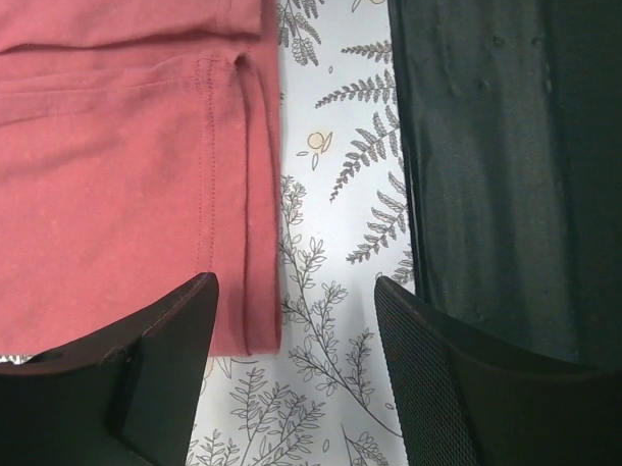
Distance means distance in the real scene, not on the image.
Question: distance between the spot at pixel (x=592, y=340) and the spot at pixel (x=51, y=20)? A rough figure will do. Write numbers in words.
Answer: twenty-nine centimetres

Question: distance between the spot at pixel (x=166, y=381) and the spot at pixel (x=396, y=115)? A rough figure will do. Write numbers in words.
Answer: fourteen centimetres

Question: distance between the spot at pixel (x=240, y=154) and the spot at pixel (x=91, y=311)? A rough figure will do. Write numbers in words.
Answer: ten centimetres

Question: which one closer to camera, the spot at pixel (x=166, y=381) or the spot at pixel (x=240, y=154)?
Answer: the spot at pixel (x=166, y=381)

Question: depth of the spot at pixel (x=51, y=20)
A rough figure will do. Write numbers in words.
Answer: eighteen centimetres

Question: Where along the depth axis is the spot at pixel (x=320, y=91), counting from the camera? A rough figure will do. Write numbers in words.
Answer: eighteen centimetres

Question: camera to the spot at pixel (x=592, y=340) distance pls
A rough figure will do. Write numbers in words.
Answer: eighteen centimetres

